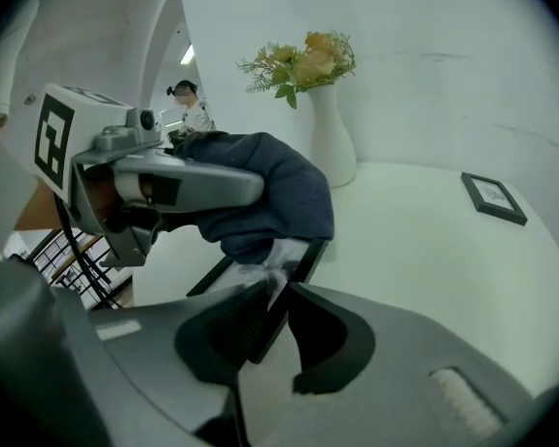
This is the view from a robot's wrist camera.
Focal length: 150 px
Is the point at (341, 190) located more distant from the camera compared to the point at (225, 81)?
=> no
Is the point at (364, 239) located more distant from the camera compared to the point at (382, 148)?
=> no
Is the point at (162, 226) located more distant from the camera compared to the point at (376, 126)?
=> no
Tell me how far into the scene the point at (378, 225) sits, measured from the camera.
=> 7.2 inches
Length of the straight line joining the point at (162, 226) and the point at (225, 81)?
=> 30.3 inches
